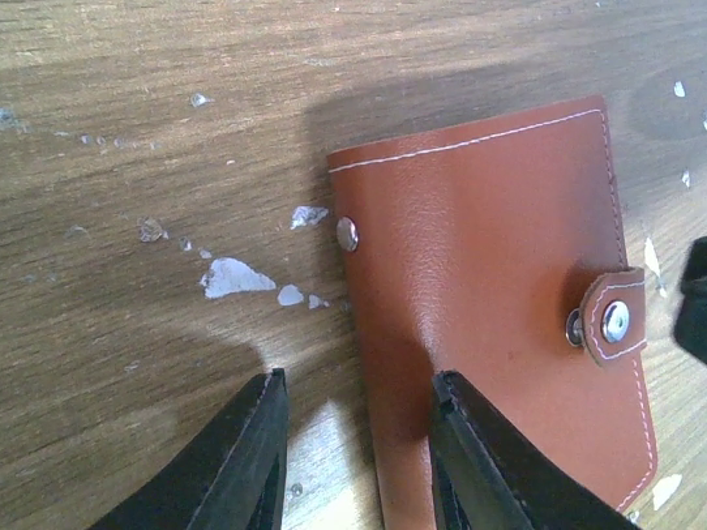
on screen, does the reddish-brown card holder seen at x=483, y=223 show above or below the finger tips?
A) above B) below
A) above
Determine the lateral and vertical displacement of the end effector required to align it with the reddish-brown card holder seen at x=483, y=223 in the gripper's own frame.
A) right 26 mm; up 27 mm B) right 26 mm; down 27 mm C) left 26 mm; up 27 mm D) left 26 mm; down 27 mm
A) right 26 mm; up 27 mm
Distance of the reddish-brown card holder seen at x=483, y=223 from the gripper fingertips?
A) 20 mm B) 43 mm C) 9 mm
B) 43 mm
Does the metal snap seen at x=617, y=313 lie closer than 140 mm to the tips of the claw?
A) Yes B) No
A) Yes
